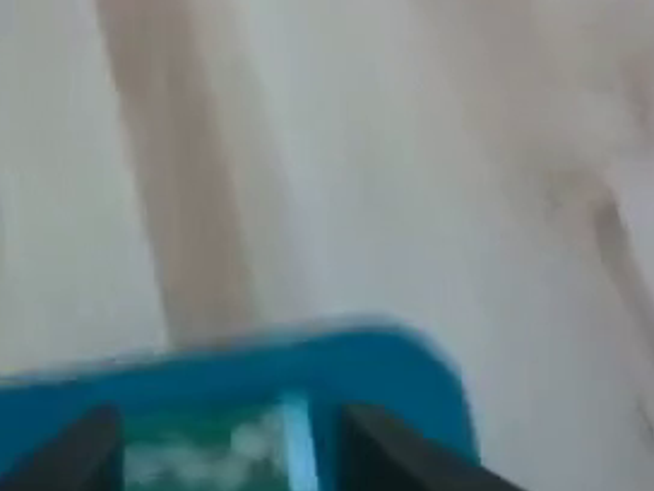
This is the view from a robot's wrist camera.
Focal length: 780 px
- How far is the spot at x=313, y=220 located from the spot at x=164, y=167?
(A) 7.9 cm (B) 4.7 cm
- B
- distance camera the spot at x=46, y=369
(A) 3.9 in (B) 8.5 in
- B
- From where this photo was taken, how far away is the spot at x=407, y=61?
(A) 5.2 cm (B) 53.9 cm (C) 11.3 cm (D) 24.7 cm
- D
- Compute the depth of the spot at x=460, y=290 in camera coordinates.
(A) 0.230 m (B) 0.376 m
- A
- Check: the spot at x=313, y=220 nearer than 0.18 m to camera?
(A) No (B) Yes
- A
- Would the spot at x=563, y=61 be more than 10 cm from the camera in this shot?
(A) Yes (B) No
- A
